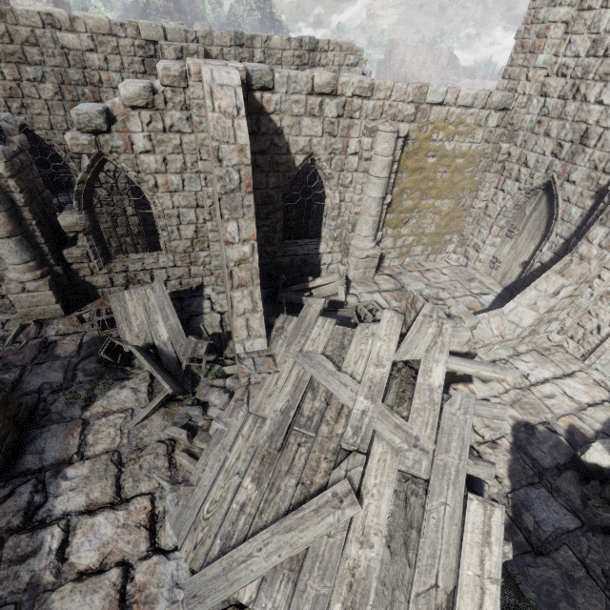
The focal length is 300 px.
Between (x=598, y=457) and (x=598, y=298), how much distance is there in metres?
4.61

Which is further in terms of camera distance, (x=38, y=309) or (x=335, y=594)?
(x=38, y=309)

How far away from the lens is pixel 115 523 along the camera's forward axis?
517 cm

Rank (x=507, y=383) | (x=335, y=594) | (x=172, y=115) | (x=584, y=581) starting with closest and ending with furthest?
(x=335, y=594), (x=584, y=581), (x=172, y=115), (x=507, y=383)

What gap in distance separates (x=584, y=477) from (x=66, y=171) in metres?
24.4

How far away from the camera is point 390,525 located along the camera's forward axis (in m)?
4.58

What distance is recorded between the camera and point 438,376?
19.1 feet

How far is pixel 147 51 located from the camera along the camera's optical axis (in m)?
9.24

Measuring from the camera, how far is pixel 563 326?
30.3ft

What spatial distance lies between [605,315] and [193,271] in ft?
40.0

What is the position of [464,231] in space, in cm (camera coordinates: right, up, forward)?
(650, 301, 1241)

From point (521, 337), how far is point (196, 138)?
34.9 ft

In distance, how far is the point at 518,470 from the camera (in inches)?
253

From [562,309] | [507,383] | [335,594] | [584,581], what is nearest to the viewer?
[335,594]

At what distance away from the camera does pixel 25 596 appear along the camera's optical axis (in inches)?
174

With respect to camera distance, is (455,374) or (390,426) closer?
(390,426)

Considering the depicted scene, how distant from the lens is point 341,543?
4500 mm

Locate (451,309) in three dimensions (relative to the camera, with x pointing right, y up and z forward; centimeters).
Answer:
(364, -11, 760)

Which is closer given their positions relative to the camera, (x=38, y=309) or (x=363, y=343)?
(x=363, y=343)

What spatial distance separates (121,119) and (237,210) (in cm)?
372

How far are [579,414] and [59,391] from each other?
1255 cm

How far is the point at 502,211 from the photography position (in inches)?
435

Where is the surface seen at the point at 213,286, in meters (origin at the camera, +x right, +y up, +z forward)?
(-3.11, 0.64, 10.42)
